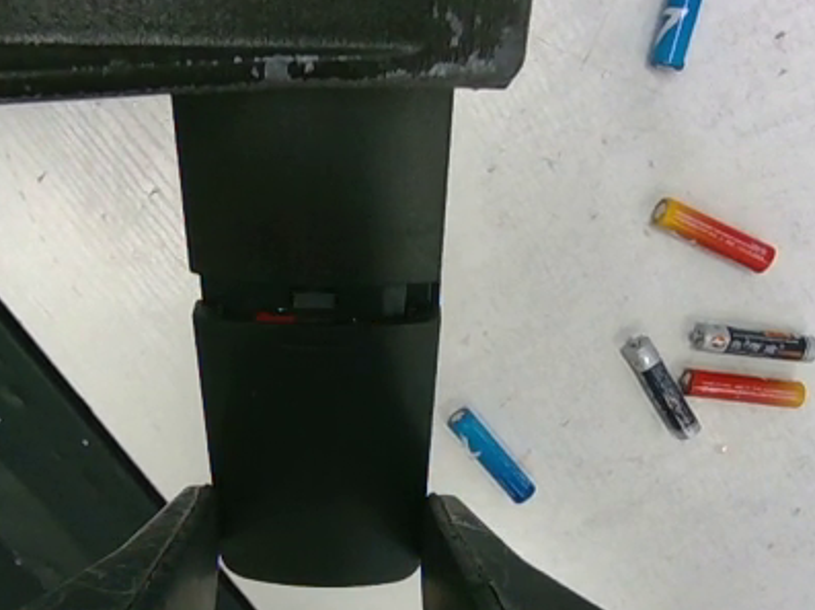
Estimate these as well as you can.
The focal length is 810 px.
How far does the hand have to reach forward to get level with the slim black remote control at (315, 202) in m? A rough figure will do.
0.01
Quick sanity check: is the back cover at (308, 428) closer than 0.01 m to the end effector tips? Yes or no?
no
